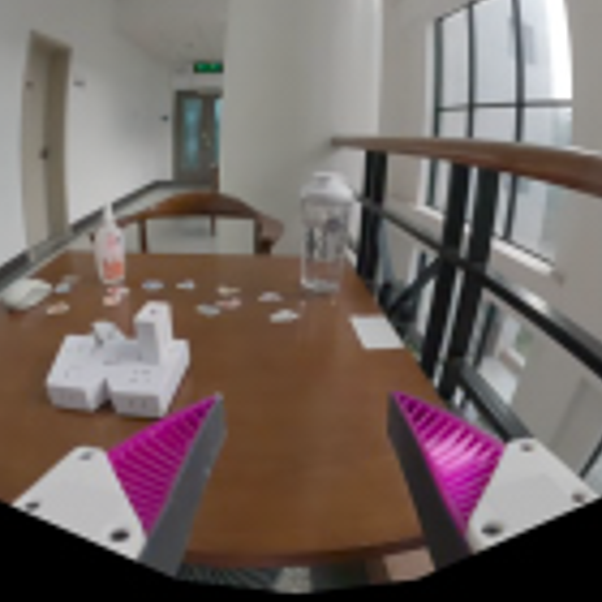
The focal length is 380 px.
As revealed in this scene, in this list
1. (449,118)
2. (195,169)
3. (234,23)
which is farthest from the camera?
(195,169)

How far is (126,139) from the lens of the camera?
5.156m

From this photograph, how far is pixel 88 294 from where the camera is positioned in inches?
23.32

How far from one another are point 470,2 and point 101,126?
554.8 cm

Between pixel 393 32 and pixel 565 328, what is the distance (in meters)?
7.373

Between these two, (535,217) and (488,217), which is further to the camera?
(535,217)

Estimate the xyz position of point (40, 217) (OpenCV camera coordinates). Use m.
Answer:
(-2.736, -0.787, 3.181)

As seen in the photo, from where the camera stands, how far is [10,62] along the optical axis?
6.054 ft

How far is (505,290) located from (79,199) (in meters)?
4.579

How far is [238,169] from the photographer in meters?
1.653

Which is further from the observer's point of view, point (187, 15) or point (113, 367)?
point (187, 15)

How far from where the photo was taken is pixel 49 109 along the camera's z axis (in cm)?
290.1

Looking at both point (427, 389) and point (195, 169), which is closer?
point (427, 389)

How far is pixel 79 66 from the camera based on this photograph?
10.211 feet

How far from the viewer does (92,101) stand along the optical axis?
12.077ft

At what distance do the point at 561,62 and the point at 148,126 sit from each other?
6806 millimetres

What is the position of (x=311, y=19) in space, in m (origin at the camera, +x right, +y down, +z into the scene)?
(0.052, -1.251, 1.341)

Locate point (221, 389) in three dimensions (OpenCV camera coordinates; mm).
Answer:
(-87, 99, 406)

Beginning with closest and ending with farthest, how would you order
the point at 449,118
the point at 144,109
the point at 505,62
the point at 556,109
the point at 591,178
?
the point at 591,178
the point at 556,109
the point at 505,62
the point at 449,118
the point at 144,109

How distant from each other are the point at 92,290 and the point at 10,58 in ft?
9.812

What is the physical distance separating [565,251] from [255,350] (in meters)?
3.691

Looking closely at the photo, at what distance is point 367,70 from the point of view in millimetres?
1561

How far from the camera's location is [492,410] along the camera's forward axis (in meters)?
0.524
